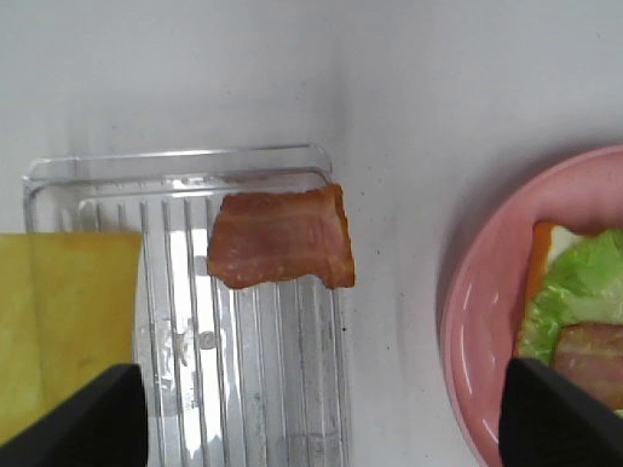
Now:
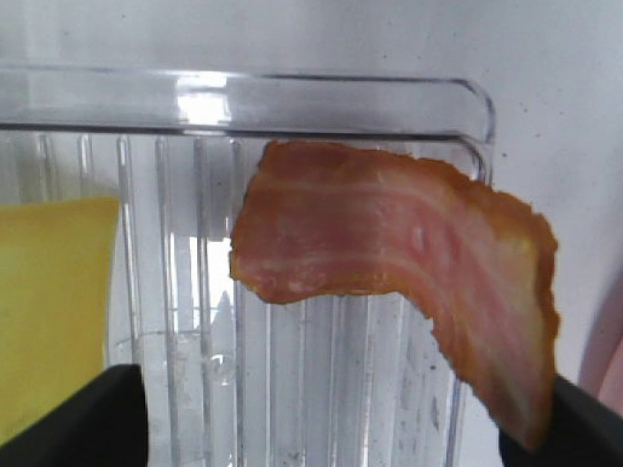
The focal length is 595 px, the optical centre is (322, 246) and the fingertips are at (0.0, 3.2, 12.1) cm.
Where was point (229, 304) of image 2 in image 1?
[209, 297]
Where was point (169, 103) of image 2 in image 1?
[167, 173]
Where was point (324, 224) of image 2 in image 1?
[261, 239]
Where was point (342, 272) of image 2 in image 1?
[275, 267]
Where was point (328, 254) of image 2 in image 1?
[265, 256]
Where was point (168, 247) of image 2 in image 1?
[170, 264]
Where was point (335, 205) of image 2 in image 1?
[266, 227]
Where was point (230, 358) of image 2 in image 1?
[212, 333]
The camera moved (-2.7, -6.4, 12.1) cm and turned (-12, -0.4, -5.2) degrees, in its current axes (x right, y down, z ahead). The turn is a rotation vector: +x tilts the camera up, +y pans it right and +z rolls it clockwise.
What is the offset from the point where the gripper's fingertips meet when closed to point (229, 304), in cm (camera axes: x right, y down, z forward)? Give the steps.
Same point in image 1: (209, 297)
Lens distortion: small
With the camera's turn undone = (209, 297) rotated by (12, 0.4, 5.2) degrees = (214, 162)
Disparity in y = 162 - 304 = -142 px
Pixels from centre = 162 - 246 = -84 px
Depth = (focal length * move down - pixels from centre * move ahead) / disparity = (595 * (-6.4) - (-84) * 12.1) / (-142) = (-3808 - (-1016.4)) / (-142) = -2791.6 / (-142) = 19.7 cm
Right of the camera = (x - centre x) * depth / focal length = (229 - 322) * 19.7 / 595 = -3.1 cm
Down from the camera = (y - centre y) * depth / focal length = (304 - 246) * 19.7 / 595 = 1.9 cm
Offset = (right, down, depth) - fingertips = (-3.1, 1.9, 19.7) - (0.0, 3.2, 12.1) = (-3.1, -1.3, 7.6) cm
Between the fingers? no
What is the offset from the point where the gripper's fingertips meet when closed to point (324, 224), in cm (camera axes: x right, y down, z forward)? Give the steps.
Same point in image 1: (261, 239)
Lens distortion: small
With the camera's turn undone = (261, 239) rotated by (12, 0.4, 5.2) degrees = (270, 107)
Disparity in y = 107 - 224 = -117 px
Pixels from centre = 107 - 246 = -139 px
Depth = (focal length * move down - pixels from centre * move ahead) / disparity = (595 * (-6.4) - (-139) * 12.1) / (-117) = (-3808 - (-1681.9)) / (-117) = -2126.1 / (-117) = 18.2 cm
Right of the camera = (x - centre x) * depth / focal length = (324 - 322) * 18.2 / 595 = 0.1 cm
Down from the camera = (y - centre y) * depth / focal length = (224 - 246) * 18.2 / 595 = -0.7 cm
Offset = (right, down, depth) - fingertips = (0.1, -0.7, 18.2) - (0.0, 3.2, 12.1) = (0.1, -3.9, 6.1) cm
Between the fingers? no
